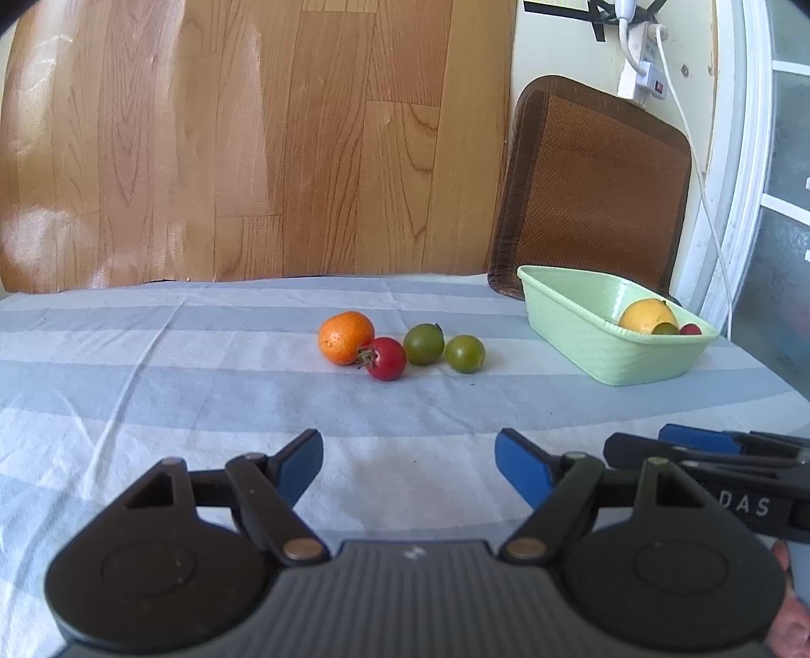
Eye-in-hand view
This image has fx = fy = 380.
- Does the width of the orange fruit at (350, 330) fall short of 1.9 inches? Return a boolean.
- true
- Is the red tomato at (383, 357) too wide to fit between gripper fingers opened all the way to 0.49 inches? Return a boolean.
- true
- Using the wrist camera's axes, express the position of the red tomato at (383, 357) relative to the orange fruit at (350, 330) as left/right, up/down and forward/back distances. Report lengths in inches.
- right: 1 inch, down: 1 inch, back: 0 inches
